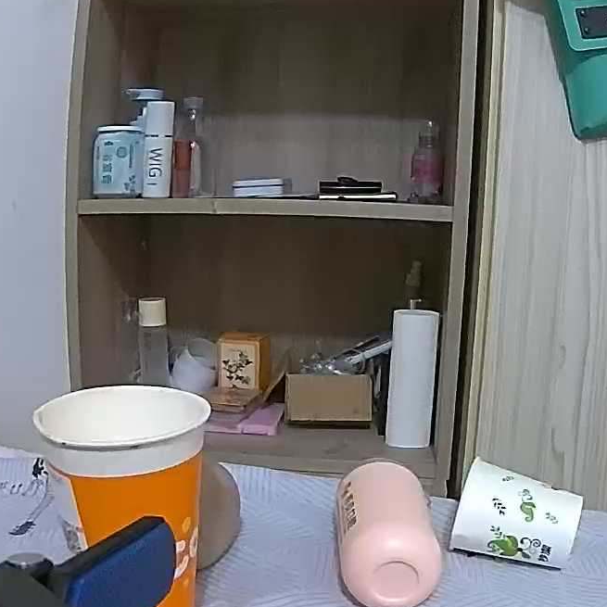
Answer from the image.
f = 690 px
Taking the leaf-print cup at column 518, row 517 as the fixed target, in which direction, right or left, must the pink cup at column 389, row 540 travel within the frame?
Right.
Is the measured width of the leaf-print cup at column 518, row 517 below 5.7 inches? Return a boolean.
True
